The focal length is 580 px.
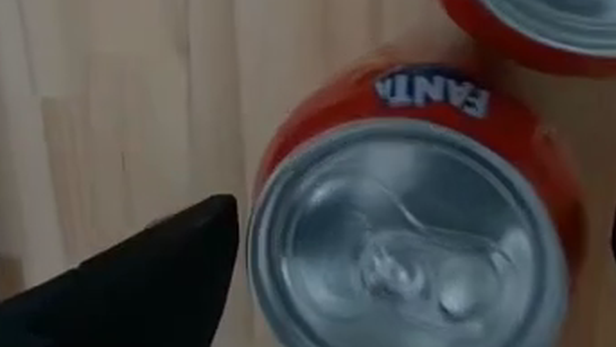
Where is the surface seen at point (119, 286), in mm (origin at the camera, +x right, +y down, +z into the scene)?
(-22, 13, 74)

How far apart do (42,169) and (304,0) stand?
13.8 centimetres

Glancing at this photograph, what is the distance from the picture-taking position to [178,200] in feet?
0.807

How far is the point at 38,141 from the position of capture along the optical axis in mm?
257

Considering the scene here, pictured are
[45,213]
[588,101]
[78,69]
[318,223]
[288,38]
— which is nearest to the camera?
[318,223]

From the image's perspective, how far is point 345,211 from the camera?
93mm

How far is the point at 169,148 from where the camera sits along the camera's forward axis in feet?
0.786

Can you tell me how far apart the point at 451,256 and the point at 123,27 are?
7.13 inches

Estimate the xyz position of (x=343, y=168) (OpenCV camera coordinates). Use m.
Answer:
(0.006, -0.001, 0.091)

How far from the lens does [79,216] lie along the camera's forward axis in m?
0.263

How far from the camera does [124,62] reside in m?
0.233

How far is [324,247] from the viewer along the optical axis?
96mm

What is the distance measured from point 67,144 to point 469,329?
0.206 m

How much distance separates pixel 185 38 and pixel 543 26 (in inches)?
6.60

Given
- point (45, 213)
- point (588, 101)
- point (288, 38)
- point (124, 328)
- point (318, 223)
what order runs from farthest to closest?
point (45, 213) → point (288, 38) → point (588, 101) → point (318, 223) → point (124, 328)

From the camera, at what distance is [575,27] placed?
76mm

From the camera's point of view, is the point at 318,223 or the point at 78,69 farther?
the point at 78,69

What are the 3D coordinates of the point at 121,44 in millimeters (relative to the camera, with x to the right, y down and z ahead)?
(-71, -50, 231)

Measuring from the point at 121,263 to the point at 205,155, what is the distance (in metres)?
0.157

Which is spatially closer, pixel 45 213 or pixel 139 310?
pixel 139 310

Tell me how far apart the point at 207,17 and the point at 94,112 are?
0.065m

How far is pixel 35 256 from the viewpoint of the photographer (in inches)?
10.94

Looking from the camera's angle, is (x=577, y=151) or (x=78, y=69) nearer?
(x=577, y=151)
